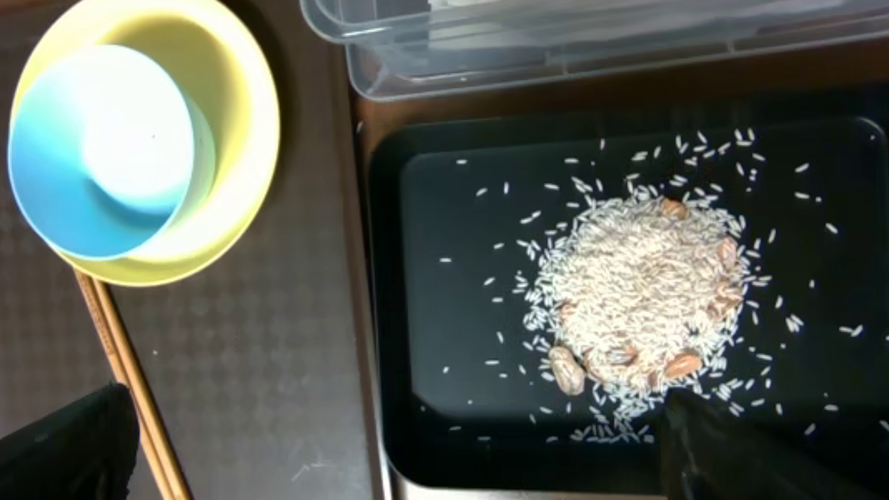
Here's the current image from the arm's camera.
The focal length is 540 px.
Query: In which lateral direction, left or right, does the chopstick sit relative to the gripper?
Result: Left
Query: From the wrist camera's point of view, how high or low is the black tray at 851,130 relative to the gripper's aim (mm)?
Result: 7 mm up
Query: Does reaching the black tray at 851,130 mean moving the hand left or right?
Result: Right
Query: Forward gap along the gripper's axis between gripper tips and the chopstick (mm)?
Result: 214 mm
